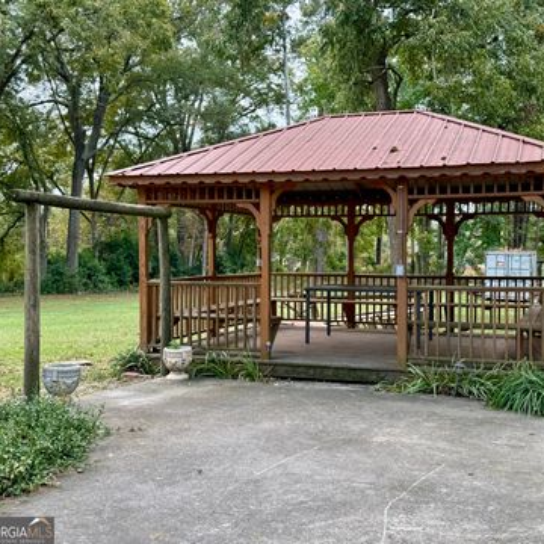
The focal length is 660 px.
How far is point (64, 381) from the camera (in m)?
5.992
